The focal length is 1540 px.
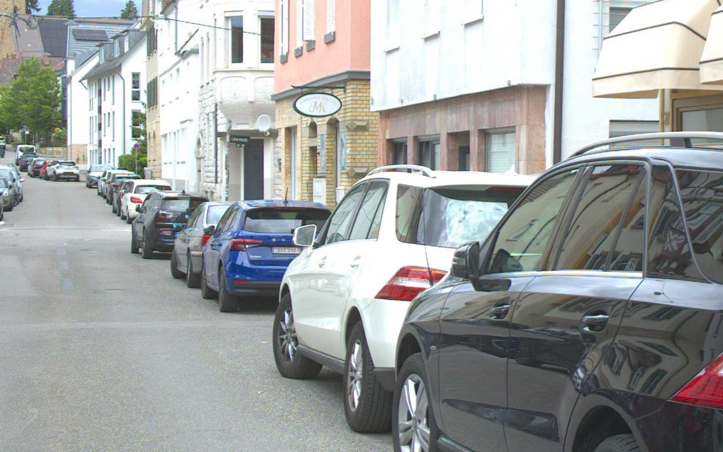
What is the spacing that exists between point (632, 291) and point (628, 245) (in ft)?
0.79

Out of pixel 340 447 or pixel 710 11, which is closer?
pixel 340 447

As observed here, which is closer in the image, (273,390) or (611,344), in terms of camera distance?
(611,344)

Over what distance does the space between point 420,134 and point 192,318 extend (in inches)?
332

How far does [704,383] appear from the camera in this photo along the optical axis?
4418 millimetres

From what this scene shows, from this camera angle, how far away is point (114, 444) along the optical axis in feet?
31.6

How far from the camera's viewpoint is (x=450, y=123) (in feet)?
78.8

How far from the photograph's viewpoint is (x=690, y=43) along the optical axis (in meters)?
12.7

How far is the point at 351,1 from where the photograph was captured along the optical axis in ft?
106

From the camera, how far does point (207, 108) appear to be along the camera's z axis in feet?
226

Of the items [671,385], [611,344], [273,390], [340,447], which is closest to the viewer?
[671,385]

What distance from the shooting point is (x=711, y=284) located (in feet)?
15.8

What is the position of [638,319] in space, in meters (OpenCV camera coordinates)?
(0.91, 0.31, 5.08)

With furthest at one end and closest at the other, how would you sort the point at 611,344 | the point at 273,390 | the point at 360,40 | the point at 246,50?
the point at 246,50 → the point at 360,40 → the point at 273,390 → the point at 611,344

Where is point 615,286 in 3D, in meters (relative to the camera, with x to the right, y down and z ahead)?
(0.92, 0.22, 5.58)

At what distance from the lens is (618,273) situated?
545cm

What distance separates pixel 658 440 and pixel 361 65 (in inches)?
1061

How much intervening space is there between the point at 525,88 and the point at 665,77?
23.3 feet

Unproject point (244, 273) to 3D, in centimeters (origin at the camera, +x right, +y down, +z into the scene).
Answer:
(-148, 59, 1949)

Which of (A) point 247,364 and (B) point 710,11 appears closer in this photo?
(B) point 710,11

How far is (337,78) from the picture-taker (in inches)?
1320

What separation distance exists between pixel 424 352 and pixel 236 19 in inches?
1818

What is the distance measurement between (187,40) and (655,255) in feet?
238
